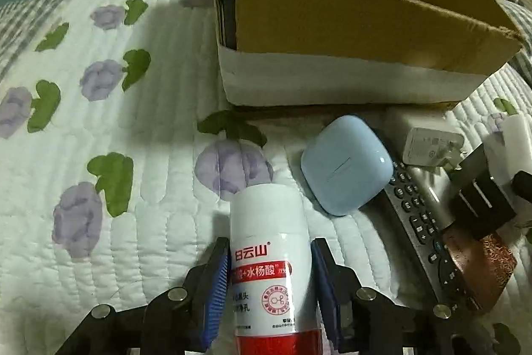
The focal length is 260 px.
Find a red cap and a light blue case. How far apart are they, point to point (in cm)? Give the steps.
Red cap: at (280, 349), depth ≈ 8.0 cm
Light blue case: at (344, 169), depth ≈ 13.3 cm
Gap in the image plane ≈ 7.5 cm
Depth gap = 13.3 - 8.0 = 5.3 cm
Total distance = √(gap in the image plane² + depth gap²) = √(7.5² + 5.3²) = 9.2 cm
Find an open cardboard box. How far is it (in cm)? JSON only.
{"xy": [348, 25], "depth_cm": 9.6}
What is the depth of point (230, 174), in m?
0.145
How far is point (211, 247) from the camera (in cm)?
12.0
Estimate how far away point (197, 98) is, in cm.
17.5
